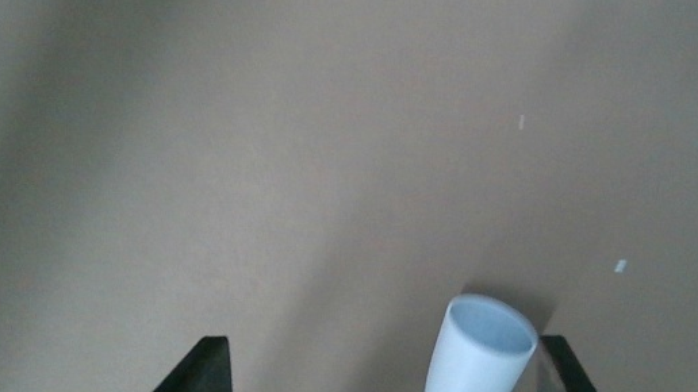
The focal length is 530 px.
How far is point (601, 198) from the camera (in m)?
0.445
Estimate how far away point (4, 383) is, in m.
0.518
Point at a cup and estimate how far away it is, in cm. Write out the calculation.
Position in the image: (463, 357)
Endpoints: (433, 351), (510, 390)
Size in pixels = √((510 - 433)² + (390 - 351)²) = 86 px
Physical size ≈ 6.8 cm
Depth = focal length × physical size / size in pixels = 530 × 6.8 / 86 = 41.9 cm
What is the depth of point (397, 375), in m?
0.490
